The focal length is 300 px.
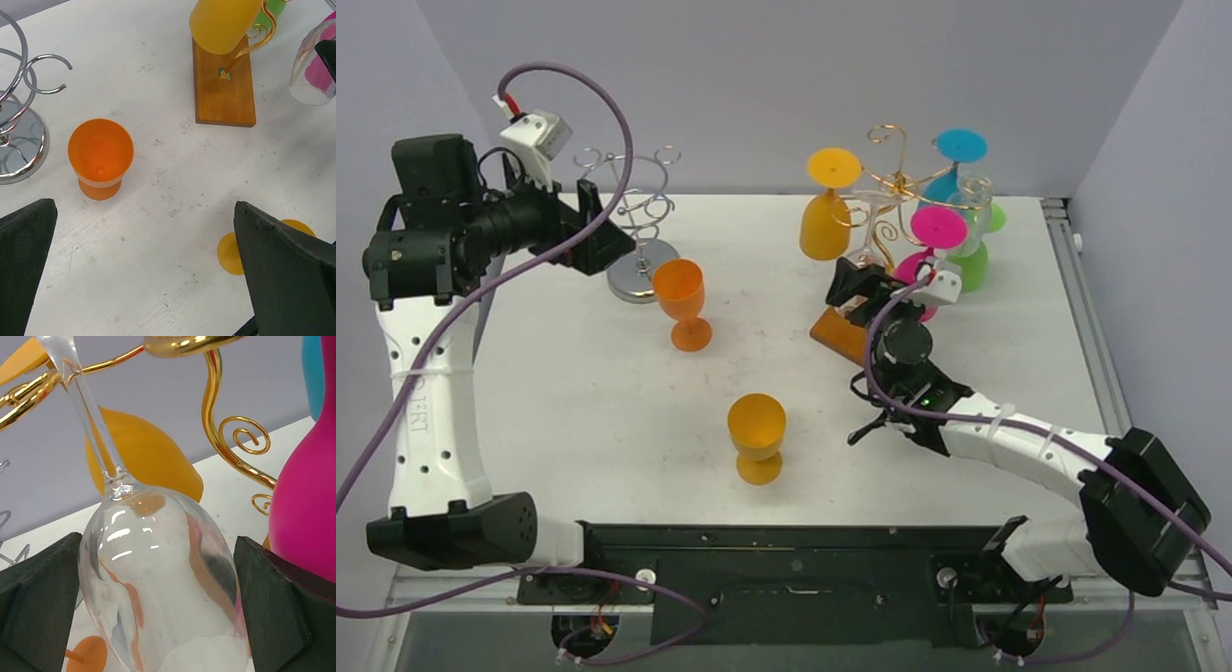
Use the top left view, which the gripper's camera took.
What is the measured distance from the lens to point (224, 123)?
60.6 centimetres

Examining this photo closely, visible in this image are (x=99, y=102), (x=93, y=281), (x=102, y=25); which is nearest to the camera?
(x=93, y=281)

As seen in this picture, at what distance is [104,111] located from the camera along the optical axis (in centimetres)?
56.6

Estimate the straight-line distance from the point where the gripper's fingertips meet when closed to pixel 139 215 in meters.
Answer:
0.389

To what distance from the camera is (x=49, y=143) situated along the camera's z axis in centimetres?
52.7

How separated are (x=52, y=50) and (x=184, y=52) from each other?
0.265 m

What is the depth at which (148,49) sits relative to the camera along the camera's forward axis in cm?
62.3

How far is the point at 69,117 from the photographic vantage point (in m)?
0.548

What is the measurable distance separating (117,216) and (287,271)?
45.2cm

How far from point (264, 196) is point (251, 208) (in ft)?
1.608

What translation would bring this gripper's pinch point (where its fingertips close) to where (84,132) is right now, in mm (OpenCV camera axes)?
(-96, -64, 237)

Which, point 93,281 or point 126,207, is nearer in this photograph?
point 93,281

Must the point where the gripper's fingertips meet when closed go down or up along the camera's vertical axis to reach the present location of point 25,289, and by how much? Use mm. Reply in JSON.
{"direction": "down", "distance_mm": 28}

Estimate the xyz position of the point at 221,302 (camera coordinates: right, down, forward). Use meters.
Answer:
(0.092, 0.231, 0.522)

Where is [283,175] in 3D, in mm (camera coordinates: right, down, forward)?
(230, 15, 615)

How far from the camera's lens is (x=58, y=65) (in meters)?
0.570

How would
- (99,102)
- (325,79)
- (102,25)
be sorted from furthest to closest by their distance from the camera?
1. (102,25)
2. (99,102)
3. (325,79)

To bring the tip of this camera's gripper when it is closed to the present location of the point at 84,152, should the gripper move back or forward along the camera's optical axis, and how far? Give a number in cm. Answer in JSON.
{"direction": "forward", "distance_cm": 24.7}

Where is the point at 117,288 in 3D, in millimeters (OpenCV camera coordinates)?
(-82, 198, 491)

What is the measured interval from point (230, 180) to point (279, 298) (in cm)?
49.9

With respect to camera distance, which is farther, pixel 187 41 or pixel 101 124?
pixel 187 41

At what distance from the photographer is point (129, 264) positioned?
1.656 ft

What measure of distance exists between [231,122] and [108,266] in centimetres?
35.3

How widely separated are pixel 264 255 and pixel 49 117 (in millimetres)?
512

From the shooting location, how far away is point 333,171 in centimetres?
64.4

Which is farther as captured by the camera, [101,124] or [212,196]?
[212,196]

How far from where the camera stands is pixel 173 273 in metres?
0.517
